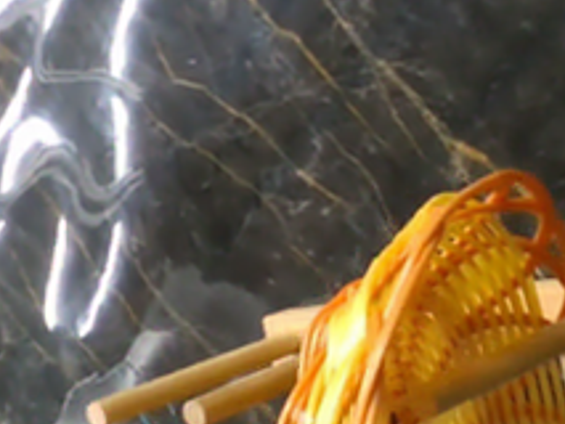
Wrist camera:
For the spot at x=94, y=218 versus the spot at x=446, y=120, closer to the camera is the spot at x=446, y=120.
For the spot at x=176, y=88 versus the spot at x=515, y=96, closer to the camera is the spot at x=515, y=96.
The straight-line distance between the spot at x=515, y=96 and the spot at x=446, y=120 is 0.03 m.
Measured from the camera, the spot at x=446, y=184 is 0.40 m away.
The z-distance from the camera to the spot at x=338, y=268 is 0.43 m.
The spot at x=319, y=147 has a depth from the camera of 0.43 m.
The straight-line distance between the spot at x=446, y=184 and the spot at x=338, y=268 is 0.06 m.
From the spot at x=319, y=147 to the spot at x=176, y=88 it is 0.07 m.
